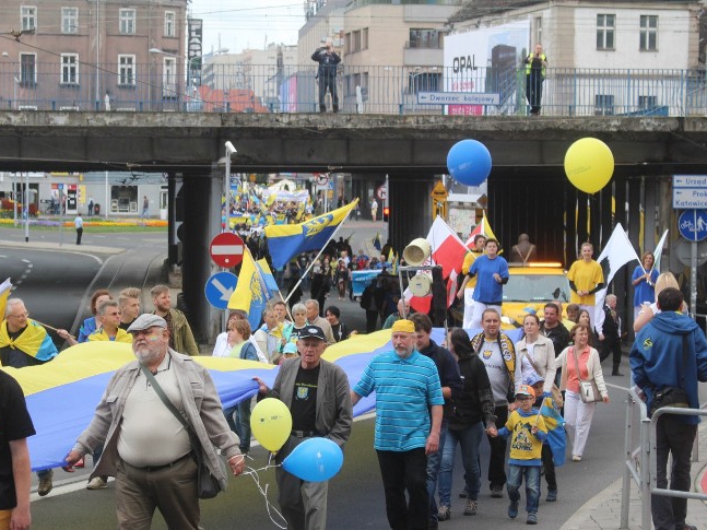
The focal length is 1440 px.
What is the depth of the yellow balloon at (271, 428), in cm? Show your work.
Edges: (271, 397), (272, 453)
Actual size ≈ 37.5 cm
Size in the image = √((272 - 271)² + (453 - 397)²) = 56 px
Depth = focal length · actual size / size in the image = 1440 · 37.5 / 56 = 964.3 cm
